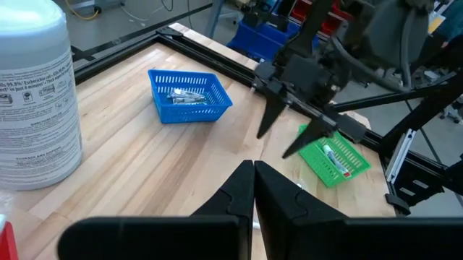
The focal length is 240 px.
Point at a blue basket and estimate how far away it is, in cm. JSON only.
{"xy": [201, 83], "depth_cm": 54.6}
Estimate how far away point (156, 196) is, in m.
0.35
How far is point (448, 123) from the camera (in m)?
3.89
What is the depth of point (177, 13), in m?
3.07
